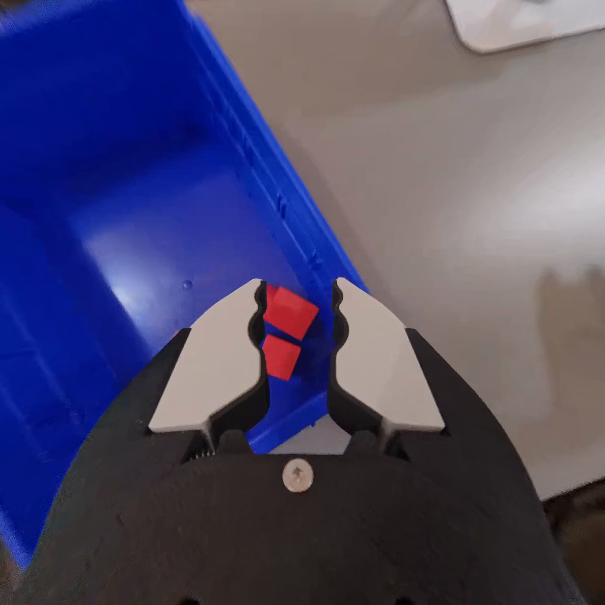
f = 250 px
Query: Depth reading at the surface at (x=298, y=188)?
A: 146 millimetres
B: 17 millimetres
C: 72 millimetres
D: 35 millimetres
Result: A
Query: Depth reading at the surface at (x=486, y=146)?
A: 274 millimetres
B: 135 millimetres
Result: A
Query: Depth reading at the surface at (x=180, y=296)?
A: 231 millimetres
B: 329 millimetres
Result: A
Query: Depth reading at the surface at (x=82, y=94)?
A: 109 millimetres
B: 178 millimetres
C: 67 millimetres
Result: B
